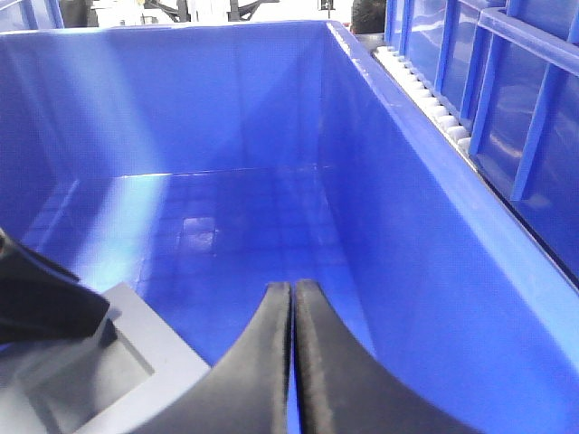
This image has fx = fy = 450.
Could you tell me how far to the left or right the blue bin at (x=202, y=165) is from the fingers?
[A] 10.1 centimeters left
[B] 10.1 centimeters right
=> [A] 10.1 centimeters left
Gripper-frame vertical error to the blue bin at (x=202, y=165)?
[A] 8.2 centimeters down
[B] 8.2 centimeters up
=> [A] 8.2 centimeters down
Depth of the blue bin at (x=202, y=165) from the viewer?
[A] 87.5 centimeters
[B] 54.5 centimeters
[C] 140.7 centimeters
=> [B] 54.5 centimeters
